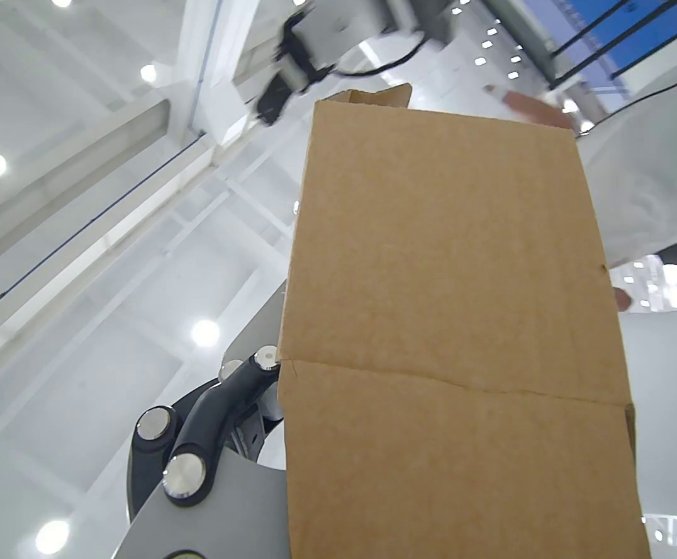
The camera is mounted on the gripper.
What's the distance to the point at (487, 294) from the camera position?
0.07 m

What depth does the camera see the point at (214, 332) at?
3.75 m

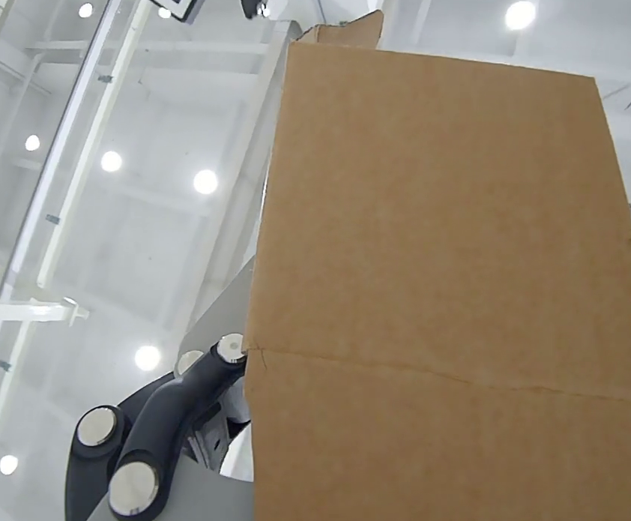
What's the distance to the point at (542, 213) from the camera position?
0.07 m

What depth does the camera see the point at (97, 184) at?
3.74 m

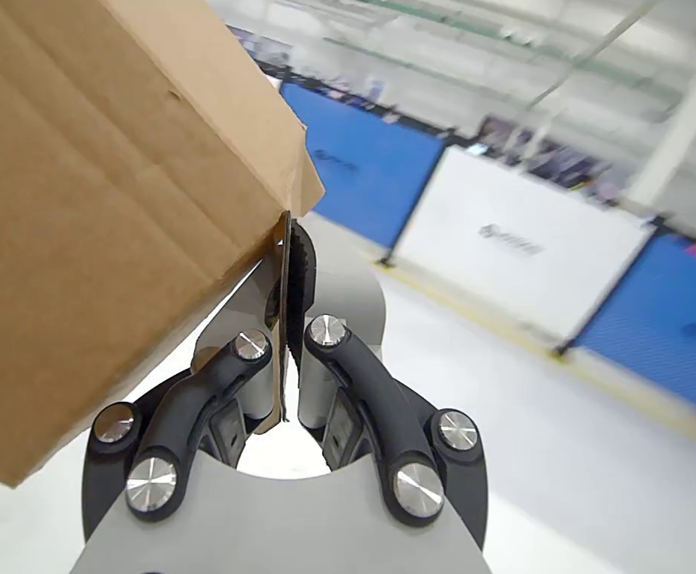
What's the distance to the point at (512, 224) from the camera position?
2.70 m

What depth does the camera see the point at (638, 369) at?
2.73 m

